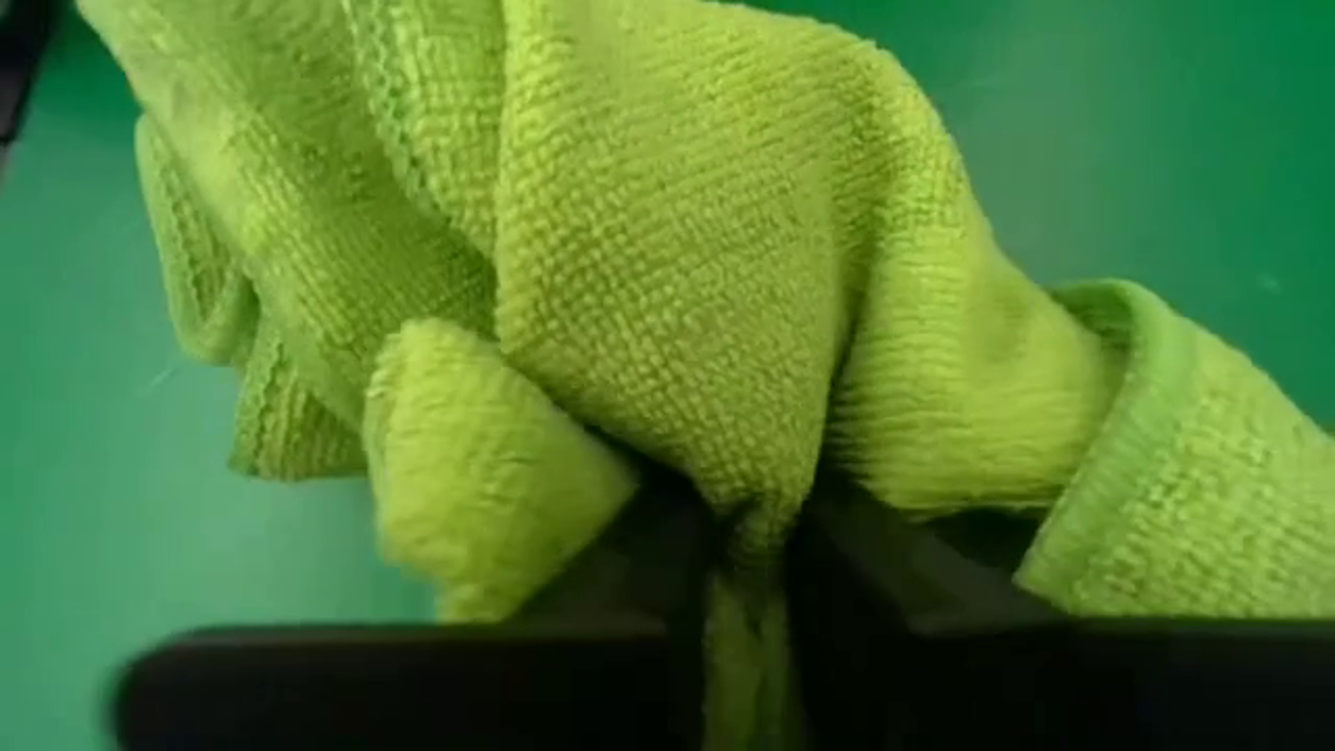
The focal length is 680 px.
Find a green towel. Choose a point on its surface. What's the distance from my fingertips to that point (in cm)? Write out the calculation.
Where the fingertips would meet: at (729, 489), depth ≈ 10.9 cm
Green towel: at (553, 222), depth ≈ 7.8 cm
Forward = object depth - fingertip depth = 7.8 - 10.9 = -3.1 cm
Right of the fingertips ≈ -2.3 cm
Down from the fingertips ≈ -3.6 cm
Distance = √(forward² + right² + down²) = √((-3.1)² + (-2.3)² + (-3.6)²) = 5.3 cm
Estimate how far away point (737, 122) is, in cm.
8.6
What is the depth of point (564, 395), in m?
0.082
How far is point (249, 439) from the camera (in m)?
0.102
